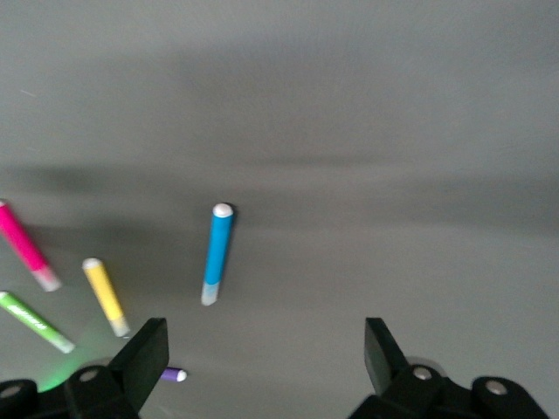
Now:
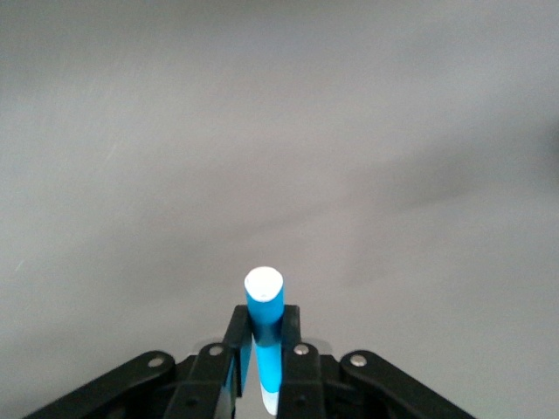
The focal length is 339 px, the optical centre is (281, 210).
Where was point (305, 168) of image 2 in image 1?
[428, 57]
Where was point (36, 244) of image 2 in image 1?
[49, 70]
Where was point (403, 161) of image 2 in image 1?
out of view
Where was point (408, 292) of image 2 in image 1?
[487, 270]
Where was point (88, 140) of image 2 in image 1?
out of view
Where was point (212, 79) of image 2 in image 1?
out of view
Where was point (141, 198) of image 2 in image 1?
[186, 40]
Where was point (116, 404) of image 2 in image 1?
on the gripper
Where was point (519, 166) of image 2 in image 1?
out of view
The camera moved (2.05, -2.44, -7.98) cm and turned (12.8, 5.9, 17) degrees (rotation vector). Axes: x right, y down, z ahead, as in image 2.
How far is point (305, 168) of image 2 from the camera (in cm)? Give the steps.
In image 1: (428, 57)
Lens distortion: small
Corrected for the turn = (428, 57) rotated by (-12.8, -5.9, -17) degrees = (344, 117)
Shift in y = 117 - 168 = -51 px
Pixels from centre = 117 - 210 = -93 px
Depth = (focal length * move down - pixels from centre * move ahead) / shift = (339 * (-2.44) - (-93) * (-7.98)) / (-51) = (-827.16 - 742.14) / (-51) = -1569.3 / (-51) = 30.8 cm
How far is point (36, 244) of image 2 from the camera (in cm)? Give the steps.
In image 1: (49, 70)
Lens distortion: small
Corrected for the turn = (49, 70) rotated by (-12.8, -5.9, -17) degrees = (-16, 224)
Shift in x = -16 - 36 = -52 px
Pixels from centre = -16 - 281 = -297 px
Depth = (focal length * move right - pixels from centre * move ahead) / shift = (339 * 2.05 - (-297) * (-7.98)) / (-52) = (694.95 - 2370.06) / (-52) = -1675.11 / (-52) = 32.2 cm
